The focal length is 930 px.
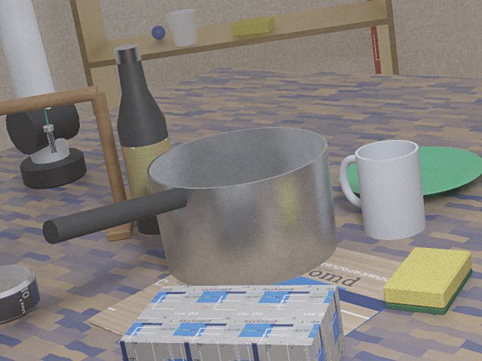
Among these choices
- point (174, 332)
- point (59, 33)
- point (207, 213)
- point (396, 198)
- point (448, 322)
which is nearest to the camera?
point (174, 332)

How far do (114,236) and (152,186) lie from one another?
18.2 centimetres

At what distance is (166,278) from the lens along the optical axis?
3.355 feet

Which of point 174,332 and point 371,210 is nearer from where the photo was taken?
point 174,332

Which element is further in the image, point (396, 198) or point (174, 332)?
point (396, 198)

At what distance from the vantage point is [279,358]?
2.399ft

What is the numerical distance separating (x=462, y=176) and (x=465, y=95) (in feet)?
1.34

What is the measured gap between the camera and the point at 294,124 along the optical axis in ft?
4.99

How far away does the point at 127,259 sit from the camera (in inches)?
43.05

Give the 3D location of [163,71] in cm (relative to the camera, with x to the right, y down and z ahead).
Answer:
(-27.4, -38.3, 328.2)

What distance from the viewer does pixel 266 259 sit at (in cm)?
95.7

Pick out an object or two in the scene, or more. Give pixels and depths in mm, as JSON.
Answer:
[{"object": "sponge", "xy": [428, 280], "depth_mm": 867}, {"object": "box", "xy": [238, 324], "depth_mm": 767}]

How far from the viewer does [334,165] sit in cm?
129.7

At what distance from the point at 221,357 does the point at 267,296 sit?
82 millimetres

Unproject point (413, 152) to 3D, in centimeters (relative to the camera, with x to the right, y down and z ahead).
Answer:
(18.7, -3.1, 101.1)

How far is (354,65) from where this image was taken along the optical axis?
10.696 ft

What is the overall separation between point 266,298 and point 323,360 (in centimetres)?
8.1

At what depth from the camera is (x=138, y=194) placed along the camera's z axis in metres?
1.14
